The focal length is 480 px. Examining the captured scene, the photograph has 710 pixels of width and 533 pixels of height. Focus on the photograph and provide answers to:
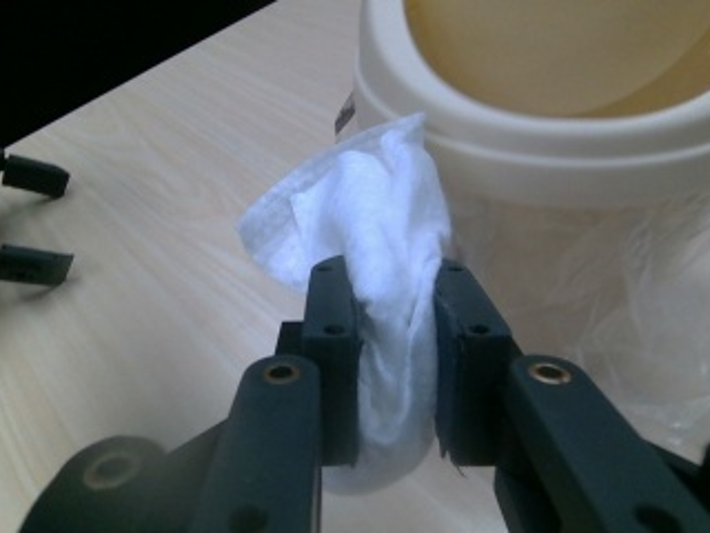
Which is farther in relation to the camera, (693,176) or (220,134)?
(220,134)

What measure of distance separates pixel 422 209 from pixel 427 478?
145 millimetres

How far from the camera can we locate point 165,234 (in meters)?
0.326

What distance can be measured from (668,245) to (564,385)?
0.102m

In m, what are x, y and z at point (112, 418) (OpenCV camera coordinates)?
(-0.125, 0.078, 0.244)

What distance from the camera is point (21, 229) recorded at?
350mm

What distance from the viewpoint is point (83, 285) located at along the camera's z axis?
1.005 feet

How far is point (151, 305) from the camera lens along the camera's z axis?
0.289 metres

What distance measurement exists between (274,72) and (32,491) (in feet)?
1.223

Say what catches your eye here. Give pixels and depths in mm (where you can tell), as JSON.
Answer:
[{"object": "small cream bin", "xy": [584, 101], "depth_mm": 172}, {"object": "clear plastic bag", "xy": [673, 323]}, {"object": "crumpled white tissue", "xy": [371, 234], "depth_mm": 100}]

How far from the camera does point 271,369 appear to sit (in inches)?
2.79

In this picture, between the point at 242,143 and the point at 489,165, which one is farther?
the point at 242,143

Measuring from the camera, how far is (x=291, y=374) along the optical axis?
7.1cm

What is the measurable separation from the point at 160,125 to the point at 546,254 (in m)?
0.376

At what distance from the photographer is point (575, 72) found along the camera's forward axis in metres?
0.168

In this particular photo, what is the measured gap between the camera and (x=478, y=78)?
0.175 m

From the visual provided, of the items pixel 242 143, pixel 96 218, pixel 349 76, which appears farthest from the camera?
pixel 349 76

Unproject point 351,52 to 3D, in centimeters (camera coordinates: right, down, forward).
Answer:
(-0.3, -20.2, 45.3)
